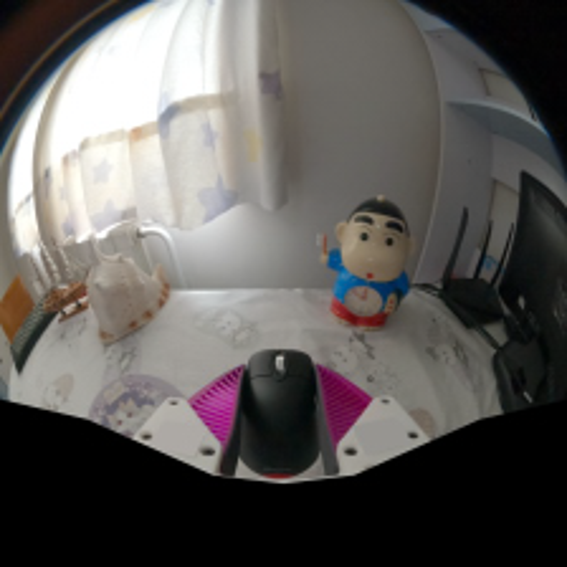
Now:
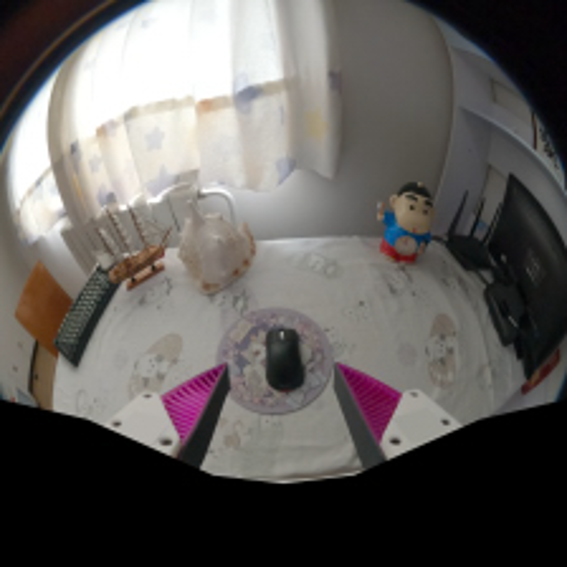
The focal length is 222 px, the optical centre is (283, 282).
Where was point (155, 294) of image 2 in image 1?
[72, 332]
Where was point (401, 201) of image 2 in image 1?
[350, 229]
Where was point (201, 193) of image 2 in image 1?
[140, 232]
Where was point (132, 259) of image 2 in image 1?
[59, 292]
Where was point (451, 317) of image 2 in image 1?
[433, 412]
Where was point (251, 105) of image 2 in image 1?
[169, 126]
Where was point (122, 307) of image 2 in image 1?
[50, 336]
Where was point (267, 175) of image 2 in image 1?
[188, 210]
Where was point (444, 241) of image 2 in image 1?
[437, 290]
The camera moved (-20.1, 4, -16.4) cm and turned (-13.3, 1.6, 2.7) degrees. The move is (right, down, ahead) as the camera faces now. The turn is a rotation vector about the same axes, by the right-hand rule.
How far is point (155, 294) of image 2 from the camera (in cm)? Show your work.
Match in image 1: (72, 332)
Lens distortion: too large to triangulate
Depth ≈ 50.5 cm
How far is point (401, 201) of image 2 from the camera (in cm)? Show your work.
Match in image 1: (350, 229)
Lens distortion: too large to triangulate
Depth ≈ 45.7 cm
